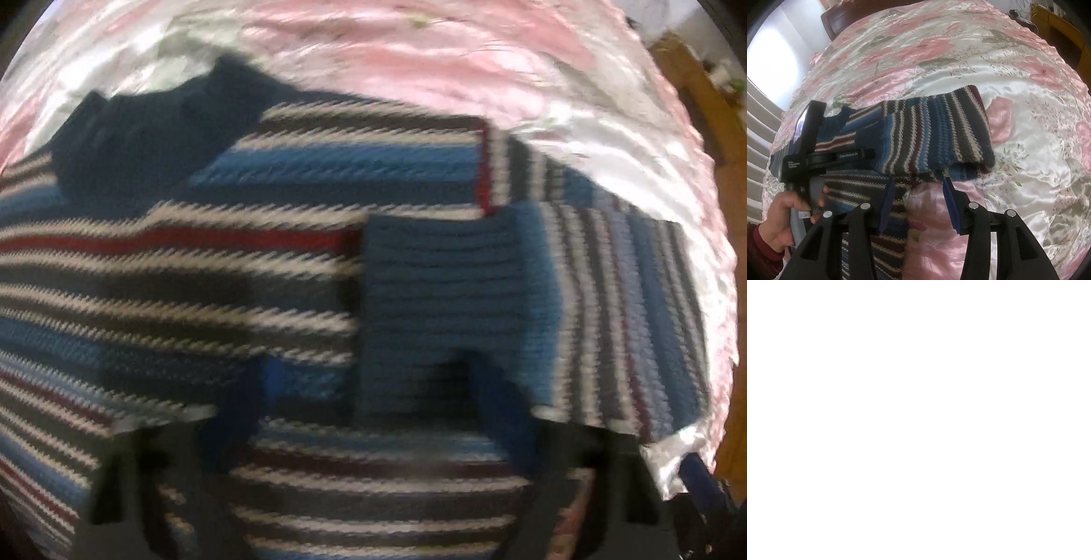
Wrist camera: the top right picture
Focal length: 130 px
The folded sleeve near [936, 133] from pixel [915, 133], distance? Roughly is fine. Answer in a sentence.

That's roughly 0.04 meters.

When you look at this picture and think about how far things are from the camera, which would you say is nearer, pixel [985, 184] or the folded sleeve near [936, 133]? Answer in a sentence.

That's pixel [985, 184].

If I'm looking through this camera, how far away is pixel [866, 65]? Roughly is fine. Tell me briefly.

0.44 meters or so.

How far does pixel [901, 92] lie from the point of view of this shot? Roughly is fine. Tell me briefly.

Maybe 0.29 meters.

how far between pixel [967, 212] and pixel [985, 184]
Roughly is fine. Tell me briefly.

About 0.10 meters.

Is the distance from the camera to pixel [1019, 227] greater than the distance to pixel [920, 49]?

nope

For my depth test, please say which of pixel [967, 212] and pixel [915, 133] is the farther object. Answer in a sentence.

It's pixel [915, 133].

